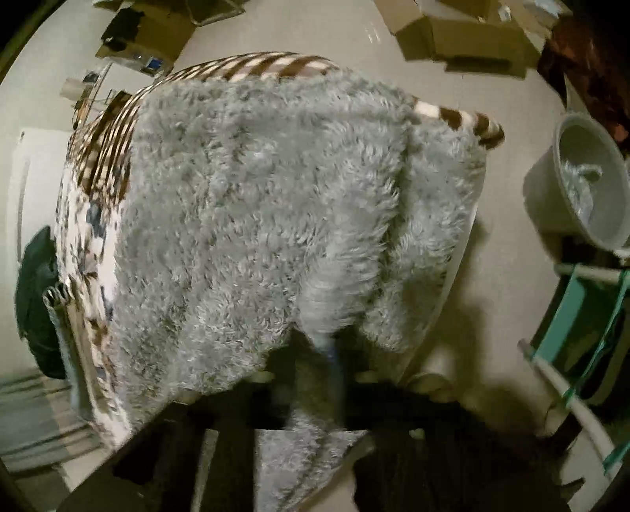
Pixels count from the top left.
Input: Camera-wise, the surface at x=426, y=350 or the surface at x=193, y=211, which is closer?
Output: the surface at x=193, y=211
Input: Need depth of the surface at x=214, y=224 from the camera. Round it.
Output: roughly 13 cm
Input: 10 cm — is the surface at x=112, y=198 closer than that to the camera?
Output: nope
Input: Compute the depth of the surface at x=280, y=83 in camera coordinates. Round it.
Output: roughly 12 cm
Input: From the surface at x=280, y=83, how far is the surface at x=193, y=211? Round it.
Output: roughly 10 cm
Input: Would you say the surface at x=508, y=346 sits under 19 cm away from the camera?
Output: nope
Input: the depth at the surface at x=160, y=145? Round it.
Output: roughly 13 cm
